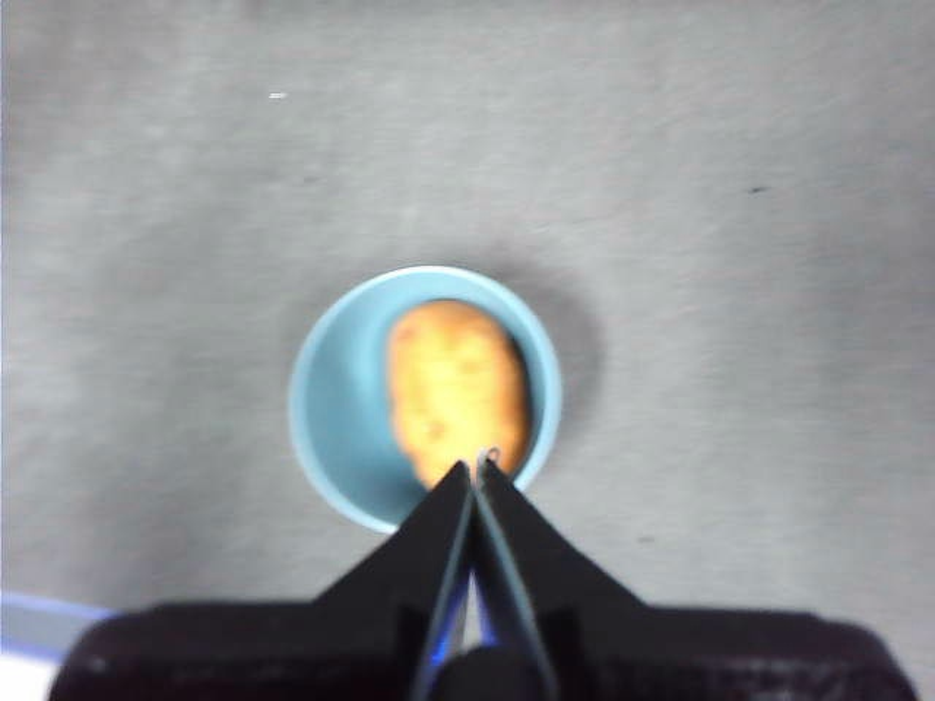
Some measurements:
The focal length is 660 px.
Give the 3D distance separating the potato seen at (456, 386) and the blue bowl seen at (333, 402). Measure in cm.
7.2 centimeters
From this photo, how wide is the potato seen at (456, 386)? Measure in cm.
6.2 centimeters
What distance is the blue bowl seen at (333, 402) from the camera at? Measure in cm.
32.3 centimeters
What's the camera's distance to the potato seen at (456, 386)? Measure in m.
0.287 meters
